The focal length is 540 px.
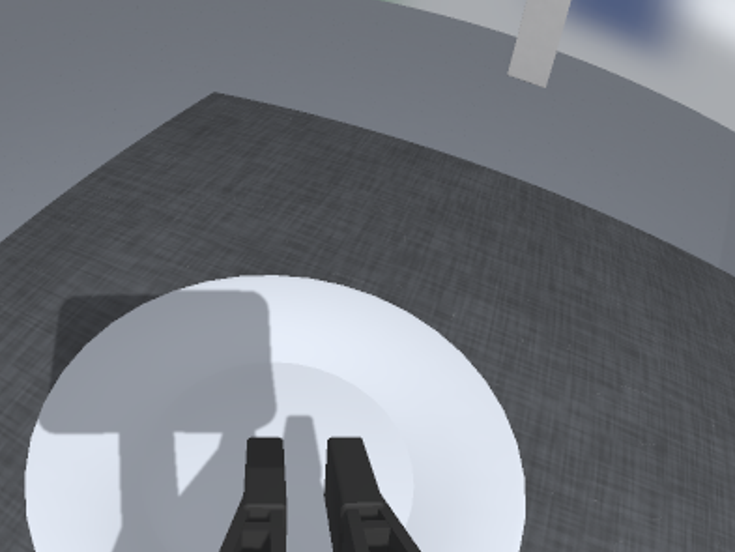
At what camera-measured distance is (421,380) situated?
0.20 m

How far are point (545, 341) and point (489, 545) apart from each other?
0.12m

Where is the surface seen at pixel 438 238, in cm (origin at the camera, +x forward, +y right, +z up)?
(30.2, 4.0, 2.1)

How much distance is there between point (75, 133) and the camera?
1.72 metres

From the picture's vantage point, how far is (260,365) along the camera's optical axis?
0.20 m

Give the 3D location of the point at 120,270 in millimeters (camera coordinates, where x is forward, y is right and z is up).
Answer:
(237, -117, 4)

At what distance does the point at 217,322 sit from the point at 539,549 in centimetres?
15.2

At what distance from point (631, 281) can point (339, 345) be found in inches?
8.08

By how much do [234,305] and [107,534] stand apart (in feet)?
0.34

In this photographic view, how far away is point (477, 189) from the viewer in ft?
1.17

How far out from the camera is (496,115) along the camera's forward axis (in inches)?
96.02

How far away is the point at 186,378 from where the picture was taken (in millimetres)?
191

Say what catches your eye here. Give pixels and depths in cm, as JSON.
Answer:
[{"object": "plate", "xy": [180, 451], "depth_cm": 16.9}]

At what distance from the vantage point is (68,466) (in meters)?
0.14

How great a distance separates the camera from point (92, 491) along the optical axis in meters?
0.14
